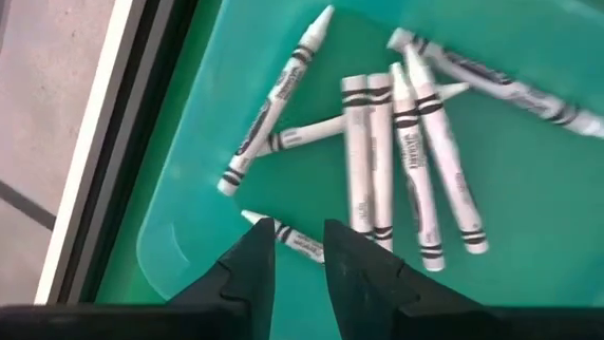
> Within 40 mm, is the end effector aimed at the silver-white crayon @ (312, 39)? Return JSON.
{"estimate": false}
